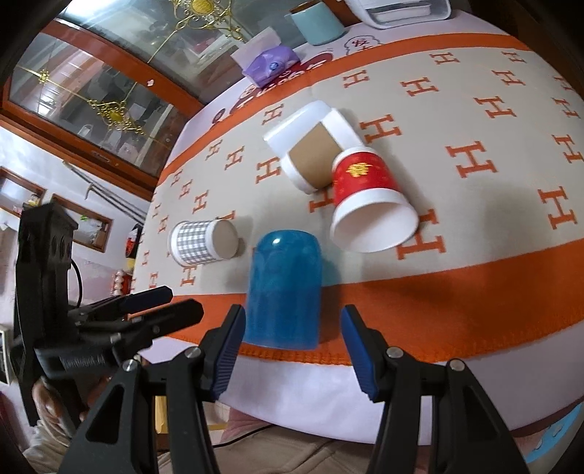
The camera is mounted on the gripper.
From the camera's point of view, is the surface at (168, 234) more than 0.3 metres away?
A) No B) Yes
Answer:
B)
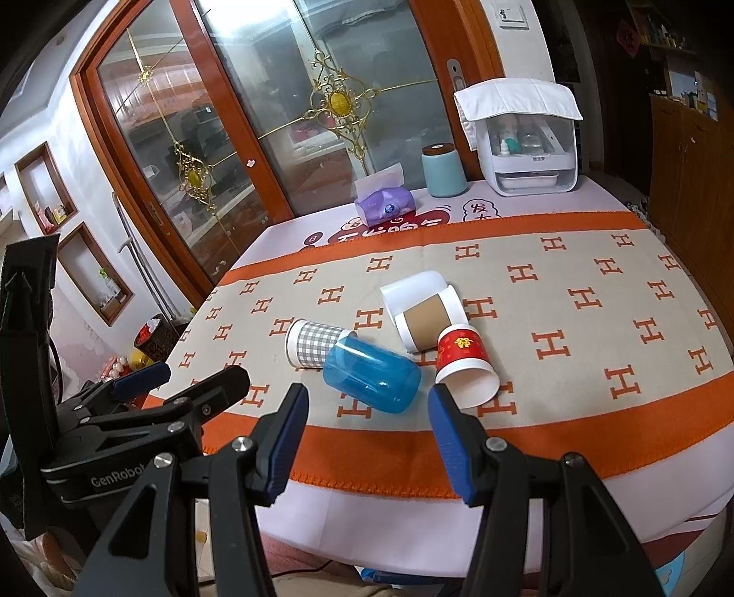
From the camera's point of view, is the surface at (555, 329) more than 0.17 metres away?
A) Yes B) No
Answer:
A)
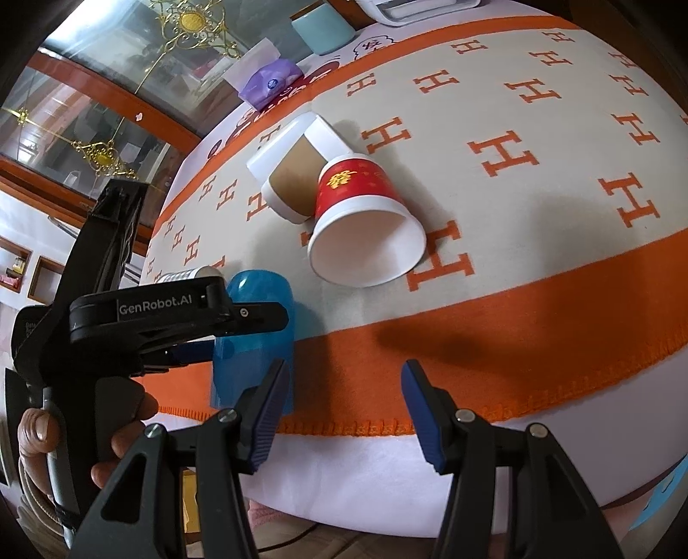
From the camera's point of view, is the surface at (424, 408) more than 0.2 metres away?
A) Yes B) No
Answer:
B)
